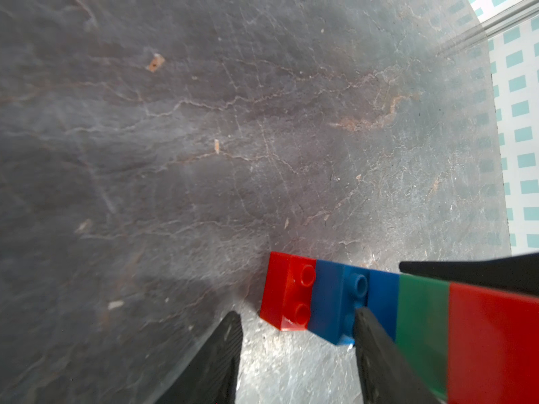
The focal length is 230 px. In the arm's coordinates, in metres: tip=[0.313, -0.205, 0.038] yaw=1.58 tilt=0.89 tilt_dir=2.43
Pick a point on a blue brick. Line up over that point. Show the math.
Blue brick: pixel (329, 304)
Where the gripper would land: (280, 317)
Error right in the image ≈ 0.016 m
Error up in the image ≈ 0.006 m
Image right, in the arm's axes = (cos(yaw), sin(yaw)) = (cos(1.58), sin(1.58)) = (-0.009, 1.000)
Image up, in the arm's axes = (-sin(yaw), cos(yaw)) = (-1.000, -0.009)
Move = error right × image right + error up × image up = 0.016 × (-0.009, 1.000) + 0.006 × (-1.000, -0.009) = (-0.006, 0.016) m
Goal = tip + move = (0.313, -0.205) + (-0.006, 0.016) = (0.307, -0.189) m
Distance to move = √((-0.006)² + 0.016²) = 0.017 m
Lined up before moving (within 0.02 m)? 0.017 < 0.02, so yes
